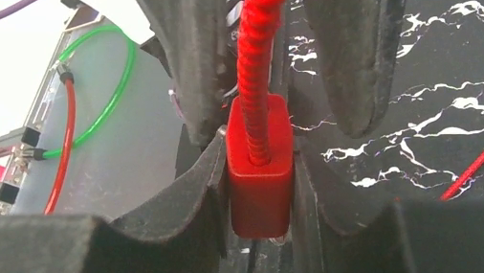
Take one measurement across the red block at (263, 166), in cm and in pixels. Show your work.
Actual span ≈ 1.7 cm
Edge pixels: (228, 166), (292, 166)
Span in pixels = 292 − 228 = 64 px
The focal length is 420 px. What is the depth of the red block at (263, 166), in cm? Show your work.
Distance from the camera = focal length × actual span ÷ span in pixels = 420 × 1.7 ÷ 64 = 11.2 cm
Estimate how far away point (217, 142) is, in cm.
12.9
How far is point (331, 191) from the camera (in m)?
0.090
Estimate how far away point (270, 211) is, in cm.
11.4
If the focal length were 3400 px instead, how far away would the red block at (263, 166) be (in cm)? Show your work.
Distance from the camera = focal length × actual span ÷ span in pixels = 3400 × 1.7 ÷ 64 = 90.3 cm
